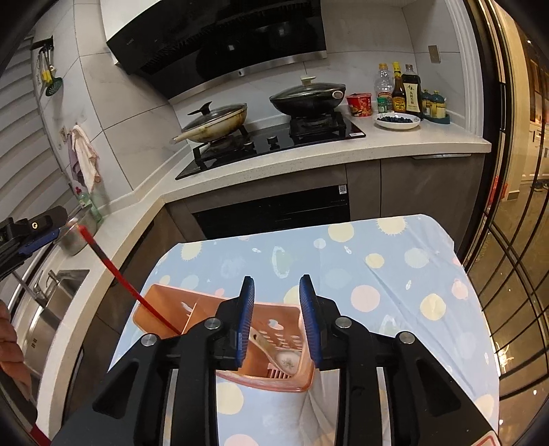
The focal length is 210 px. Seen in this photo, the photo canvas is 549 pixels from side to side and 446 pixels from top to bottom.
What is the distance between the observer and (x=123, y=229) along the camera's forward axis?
608 millimetres

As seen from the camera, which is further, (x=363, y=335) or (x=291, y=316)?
(x=291, y=316)

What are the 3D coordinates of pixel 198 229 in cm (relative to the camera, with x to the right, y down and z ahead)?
(-32.5, -0.7, 85.8)

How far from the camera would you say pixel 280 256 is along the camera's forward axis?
1.331 feet

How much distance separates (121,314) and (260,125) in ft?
3.599

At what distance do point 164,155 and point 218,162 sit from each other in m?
0.410

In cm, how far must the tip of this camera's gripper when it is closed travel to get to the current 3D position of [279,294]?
22.9

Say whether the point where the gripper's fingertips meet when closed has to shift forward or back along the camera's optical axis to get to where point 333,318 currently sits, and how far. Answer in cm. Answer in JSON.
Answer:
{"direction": "back", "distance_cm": 4.7}

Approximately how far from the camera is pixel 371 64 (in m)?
0.785

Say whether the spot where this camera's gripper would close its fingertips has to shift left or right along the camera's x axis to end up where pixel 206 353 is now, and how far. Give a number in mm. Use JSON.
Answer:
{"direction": "left", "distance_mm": 25}

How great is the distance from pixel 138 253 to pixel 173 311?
1.568ft

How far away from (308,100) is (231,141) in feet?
1.336

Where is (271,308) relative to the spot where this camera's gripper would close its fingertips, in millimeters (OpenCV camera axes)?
(-5, 32, 49)

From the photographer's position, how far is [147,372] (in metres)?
0.048

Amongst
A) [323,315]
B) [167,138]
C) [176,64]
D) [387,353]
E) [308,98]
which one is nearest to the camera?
[387,353]

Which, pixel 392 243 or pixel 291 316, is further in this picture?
pixel 392 243

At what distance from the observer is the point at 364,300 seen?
0.295m

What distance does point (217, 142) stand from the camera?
0.902 metres

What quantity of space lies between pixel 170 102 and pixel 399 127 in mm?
1177

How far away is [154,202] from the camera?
696 millimetres

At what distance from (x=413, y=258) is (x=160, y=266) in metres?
0.569

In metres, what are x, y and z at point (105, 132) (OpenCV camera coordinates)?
(-0.674, -0.388, 0.572)

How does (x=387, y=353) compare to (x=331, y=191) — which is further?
(x=331, y=191)

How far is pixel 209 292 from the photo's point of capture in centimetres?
38.4

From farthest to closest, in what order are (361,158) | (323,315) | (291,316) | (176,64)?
(176,64)
(361,158)
(291,316)
(323,315)

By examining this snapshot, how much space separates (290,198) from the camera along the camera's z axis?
0.724m

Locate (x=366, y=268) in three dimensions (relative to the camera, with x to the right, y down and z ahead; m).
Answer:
(0.155, 0.065, 0.338)
